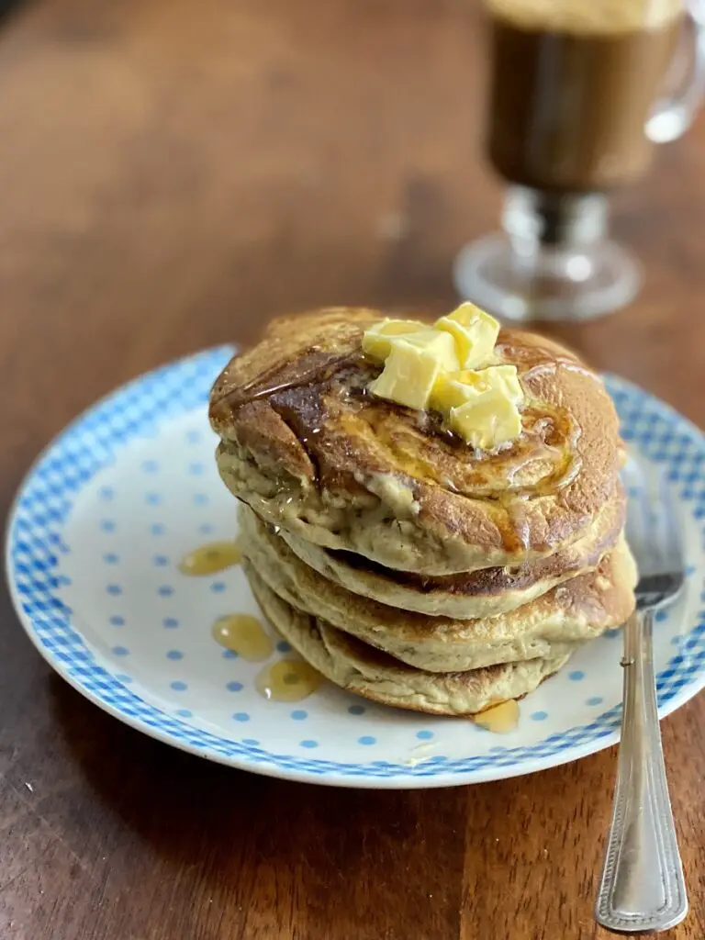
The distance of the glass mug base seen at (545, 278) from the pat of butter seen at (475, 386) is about 27.9 cm.
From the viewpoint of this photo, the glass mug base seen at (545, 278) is 65.4 cm away.
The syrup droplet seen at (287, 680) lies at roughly 41.2 cm from the camera.
